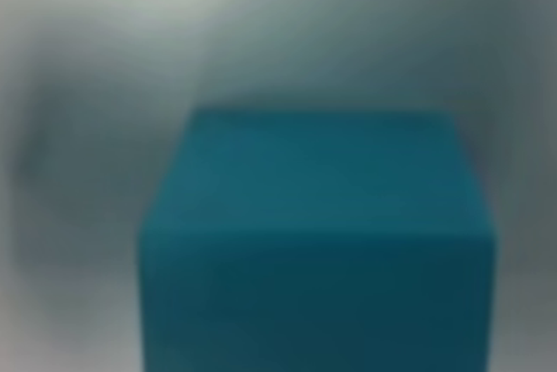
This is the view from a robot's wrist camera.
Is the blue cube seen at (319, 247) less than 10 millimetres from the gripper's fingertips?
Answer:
No
